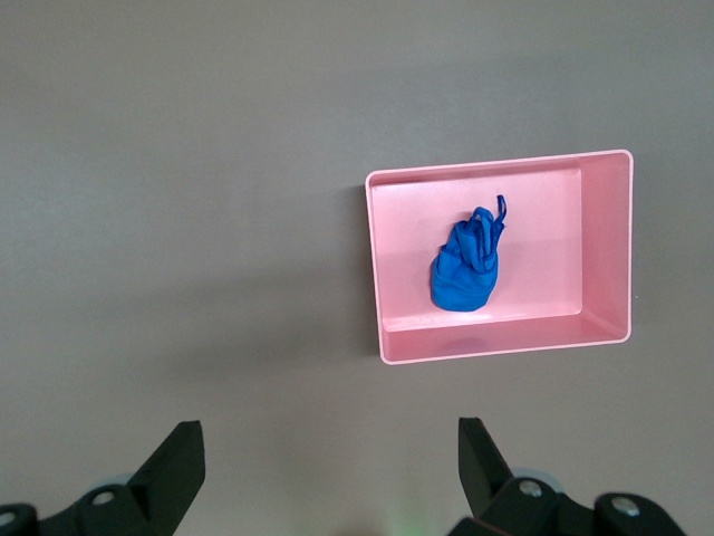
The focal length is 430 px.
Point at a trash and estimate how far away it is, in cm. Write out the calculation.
Pixel: (466, 268)
Opposite edges: (459, 311), (472, 213)
Span in the image = sqrt((472 - 459)^2 + (311 - 213)^2) = 99 px
Real span: about 14.1 cm
Distance = focal length * real span / span in the image = 430 * 14.1 / 99 = 61.2 cm
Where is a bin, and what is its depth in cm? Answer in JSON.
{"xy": [607, 257], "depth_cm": 57.4}
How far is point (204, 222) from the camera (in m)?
0.614
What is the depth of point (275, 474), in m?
0.681
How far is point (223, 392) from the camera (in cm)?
65.7
